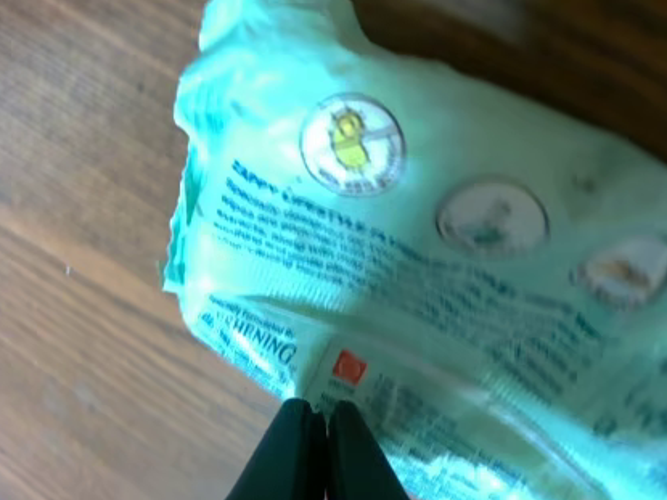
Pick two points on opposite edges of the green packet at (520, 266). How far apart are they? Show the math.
Physical size ~ 6.5 cm
Edges: (416, 493), (585, 125)
Apparent size = sqrt((585 - 416)**2 + (493 - 125)**2) = 405 px
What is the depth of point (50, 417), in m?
0.23
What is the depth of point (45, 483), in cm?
27.0
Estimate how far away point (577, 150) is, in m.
0.07
